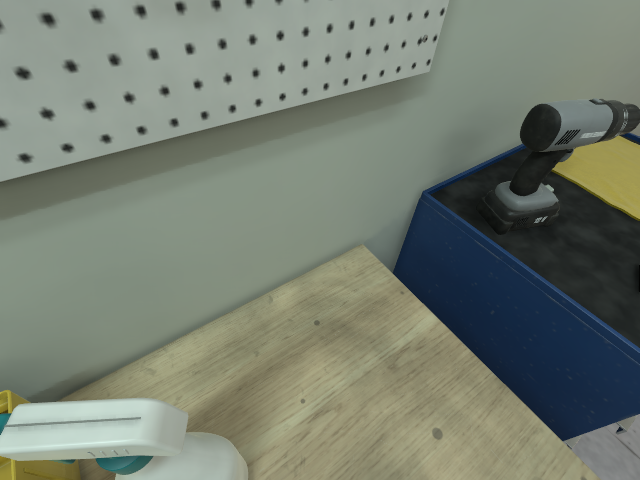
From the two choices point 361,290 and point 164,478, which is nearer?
point 164,478

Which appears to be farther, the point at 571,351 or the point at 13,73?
the point at 571,351

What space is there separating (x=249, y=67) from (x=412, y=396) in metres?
0.443

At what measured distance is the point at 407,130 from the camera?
492mm

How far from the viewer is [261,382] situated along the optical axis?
1.467 feet

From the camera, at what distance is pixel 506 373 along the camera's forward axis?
64.6cm

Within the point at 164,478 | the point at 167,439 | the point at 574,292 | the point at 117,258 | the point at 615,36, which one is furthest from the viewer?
the point at 615,36

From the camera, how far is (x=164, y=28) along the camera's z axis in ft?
0.721

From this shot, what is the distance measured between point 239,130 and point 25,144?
16.8cm

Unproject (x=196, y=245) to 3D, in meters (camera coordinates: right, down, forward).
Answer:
(-0.151, 0.007, 0.393)

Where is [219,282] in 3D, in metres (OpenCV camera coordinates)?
(-0.145, 0.061, 0.463)

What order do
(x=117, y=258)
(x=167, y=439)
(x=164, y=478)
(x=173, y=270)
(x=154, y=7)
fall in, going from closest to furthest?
1. (x=167, y=439)
2. (x=154, y=7)
3. (x=164, y=478)
4. (x=117, y=258)
5. (x=173, y=270)

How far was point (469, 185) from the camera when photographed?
26.80 inches

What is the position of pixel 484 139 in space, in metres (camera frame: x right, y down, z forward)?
(0.339, -0.207, 0.663)

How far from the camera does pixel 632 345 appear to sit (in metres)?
0.436

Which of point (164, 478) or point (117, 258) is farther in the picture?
point (117, 258)

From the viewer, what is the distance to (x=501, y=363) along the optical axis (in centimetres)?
64.6

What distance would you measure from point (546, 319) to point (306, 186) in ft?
1.464

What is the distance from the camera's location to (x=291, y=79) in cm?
29.9

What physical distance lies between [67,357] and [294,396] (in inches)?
11.16

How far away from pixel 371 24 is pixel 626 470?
5.629ft

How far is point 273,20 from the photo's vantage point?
0.257 metres

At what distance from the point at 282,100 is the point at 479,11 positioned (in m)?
0.314
